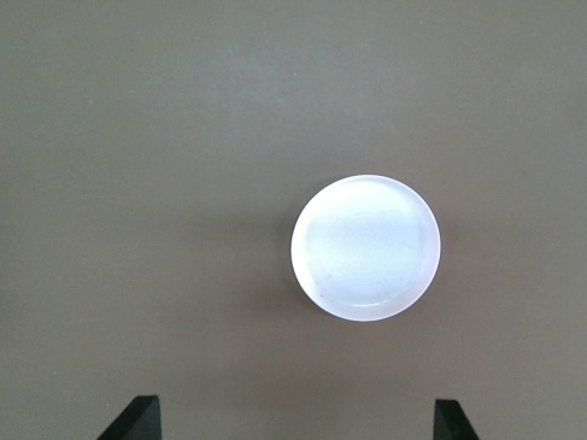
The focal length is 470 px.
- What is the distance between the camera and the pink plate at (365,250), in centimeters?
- 58.7 centimeters
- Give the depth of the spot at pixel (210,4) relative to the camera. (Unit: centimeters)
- 55.3 centimeters
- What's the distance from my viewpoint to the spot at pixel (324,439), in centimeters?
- 63.1 centimeters
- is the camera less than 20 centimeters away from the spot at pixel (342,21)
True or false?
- False
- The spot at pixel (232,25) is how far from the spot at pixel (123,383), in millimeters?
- 473 millimeters
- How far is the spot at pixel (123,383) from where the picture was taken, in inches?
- 24.6 inches
